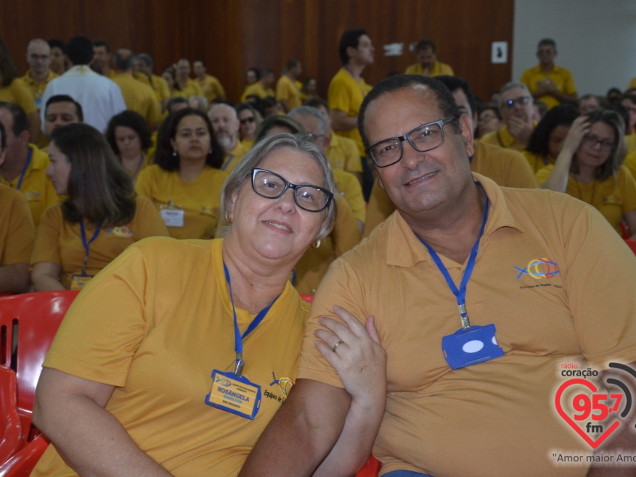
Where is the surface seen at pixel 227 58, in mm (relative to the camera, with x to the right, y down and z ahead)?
(-1699, -3383, 12602)

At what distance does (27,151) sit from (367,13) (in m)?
9.33

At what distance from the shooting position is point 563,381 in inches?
68.7

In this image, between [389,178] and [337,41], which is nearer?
[389,178]

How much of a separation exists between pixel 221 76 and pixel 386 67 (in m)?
3.13

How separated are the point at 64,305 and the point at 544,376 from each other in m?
1.64

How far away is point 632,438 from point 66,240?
2.70 m

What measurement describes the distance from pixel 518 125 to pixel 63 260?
3712 millimetres

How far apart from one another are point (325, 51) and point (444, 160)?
11.1 m

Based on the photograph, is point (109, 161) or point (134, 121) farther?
point (134, 121)

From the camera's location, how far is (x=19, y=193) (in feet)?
11.5

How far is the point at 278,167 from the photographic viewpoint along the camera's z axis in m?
1.90

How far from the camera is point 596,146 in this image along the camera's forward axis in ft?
13.9

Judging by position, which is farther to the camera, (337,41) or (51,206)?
(337,41)

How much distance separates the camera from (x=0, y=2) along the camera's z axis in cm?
996

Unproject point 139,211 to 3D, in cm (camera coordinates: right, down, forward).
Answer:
(-92, -14, 345)

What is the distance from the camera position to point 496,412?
67.1 inches

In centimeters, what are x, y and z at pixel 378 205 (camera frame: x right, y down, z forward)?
(32, -17, 354)

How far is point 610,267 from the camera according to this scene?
1.70 metres

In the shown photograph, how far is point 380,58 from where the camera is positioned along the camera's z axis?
12.5 meters

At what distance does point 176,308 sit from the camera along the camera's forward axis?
1.69m

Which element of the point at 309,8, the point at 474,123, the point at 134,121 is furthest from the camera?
the point at 309,8

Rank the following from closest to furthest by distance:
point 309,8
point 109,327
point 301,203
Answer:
point 109,327 < point 301,203 < point 309,8
